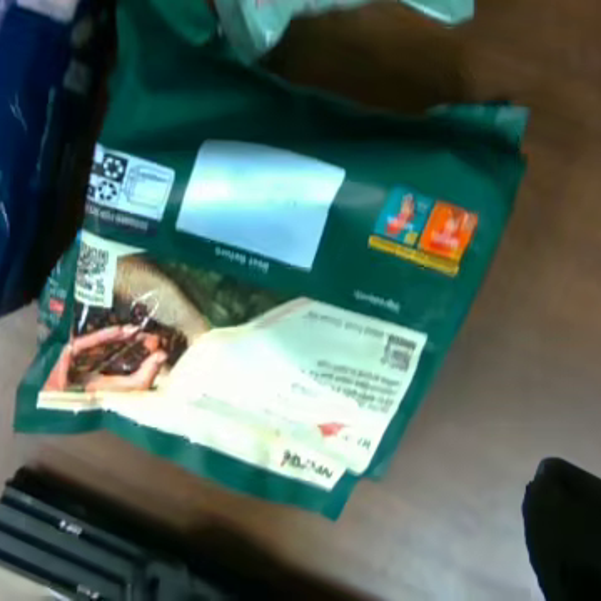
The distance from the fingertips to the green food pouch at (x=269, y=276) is 14.1 cm.
